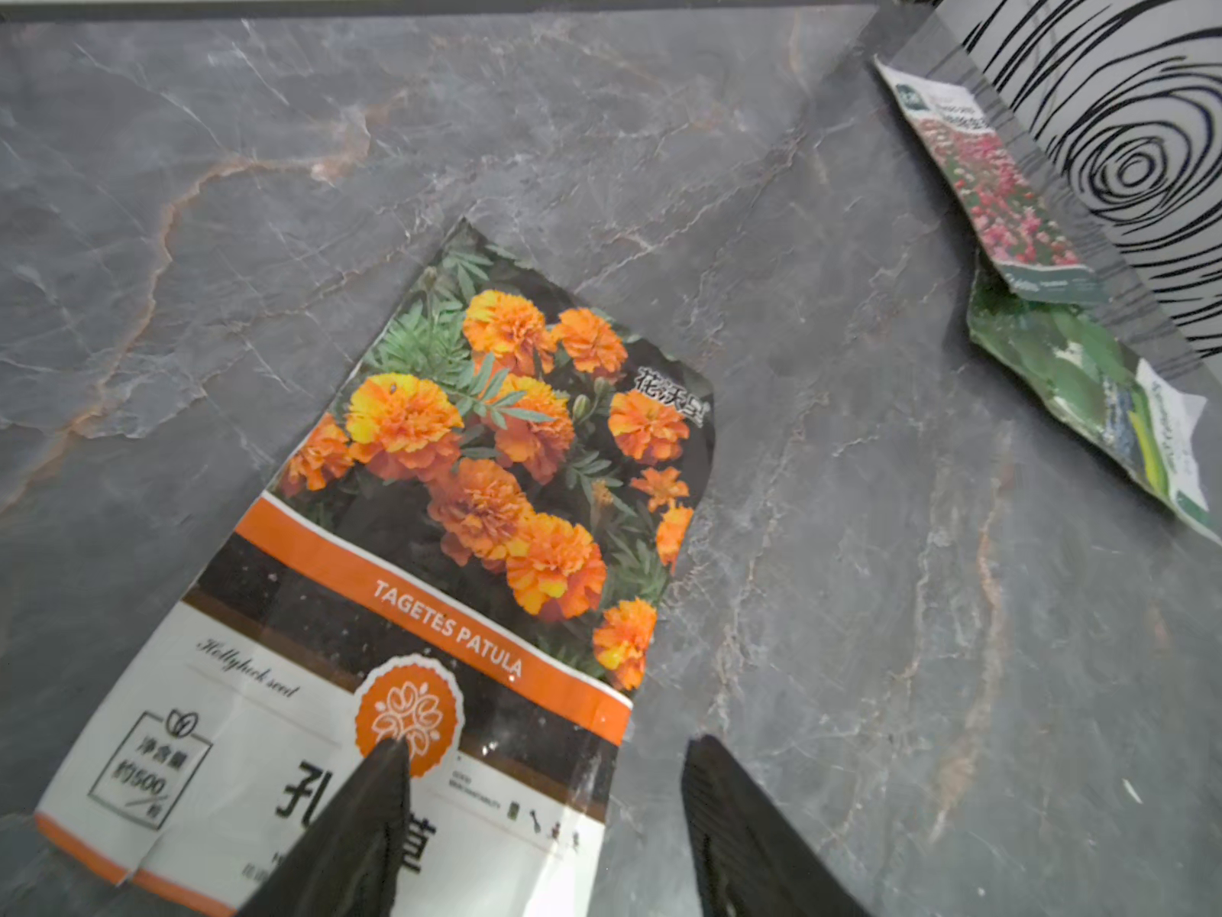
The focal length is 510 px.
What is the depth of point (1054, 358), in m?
0.281
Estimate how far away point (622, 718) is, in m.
0.136
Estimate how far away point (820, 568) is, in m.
0.181
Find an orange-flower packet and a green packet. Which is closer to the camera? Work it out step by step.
Orange-flower packet: at (491, 476), depth: about 14.8 cm
Green packet: at (1087, 388), depth: about 27.9 cm
Comparison: 14.8 < 27.9
Closer: orange-flower packet
